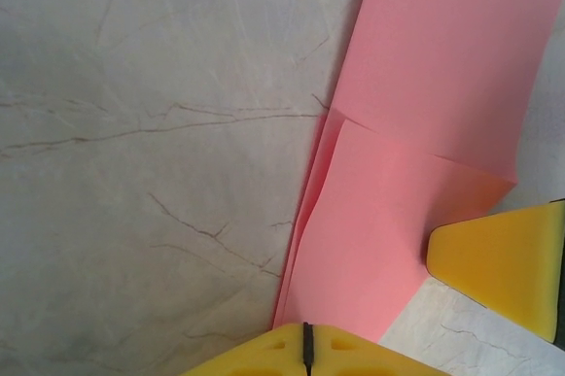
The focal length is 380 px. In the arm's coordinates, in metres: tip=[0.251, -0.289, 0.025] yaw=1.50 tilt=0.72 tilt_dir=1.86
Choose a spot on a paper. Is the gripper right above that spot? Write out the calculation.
Paper: at (415, 153)
Going straight down, the gripper lands at: (291, 334)
Offset right in the picture ≈ 0.044 m
Offset up in the picture ≈ 0.044 m
Picture right, in the arm's axes = (cos(yaw), sin(yaw)) = (cos(1.50), sin(1.50)) = (0.071, 0.997)
Picture up, in the arm's axes = (-sin(yaw), cos(yaw)) = (-0.997, 0.071)
Move = offset right * picture right + offset up * picture up = 0.044 * (0.071, 0.997) + 0.044 * (-0.997, 0.071) = (-0.041, 0.047) m
New position = tip + move = (0.251, -0.289) + (-0.041, 0.047) = (0.210, -0.242) m
Distance to move = sqrt((-0.041)^2 + 0.047^2) = 0.062 m
Lined up (within 0.02 m)? 0.062 >= 0.02, so no
